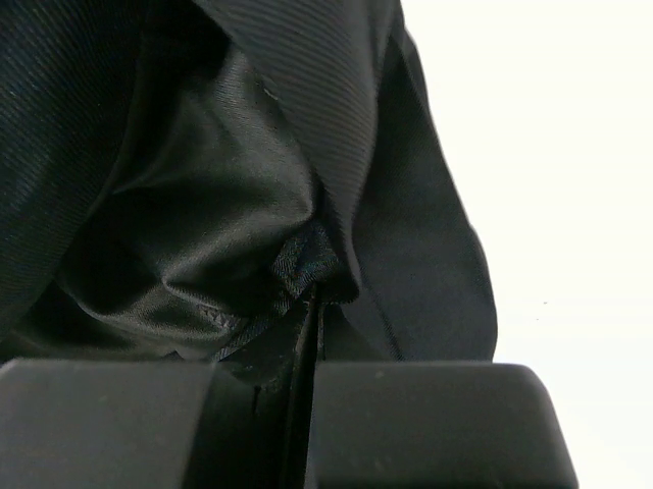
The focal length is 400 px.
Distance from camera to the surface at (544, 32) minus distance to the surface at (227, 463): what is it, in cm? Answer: The depth gap between the surface at (227, 463) and the farther surface at (544, 32) is 12.2 cm.
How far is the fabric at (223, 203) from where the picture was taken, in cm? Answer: The fabric at (223, 203) sits 14.6 cm from the camera.
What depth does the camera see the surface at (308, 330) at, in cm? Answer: From the lens, the surface at (308, 330) is about 10.0 cm away.
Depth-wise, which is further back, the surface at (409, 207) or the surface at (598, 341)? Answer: Of the surface at (409, 207) and the surface at (598, 341), the camera is farther from the surface at (598, 341).
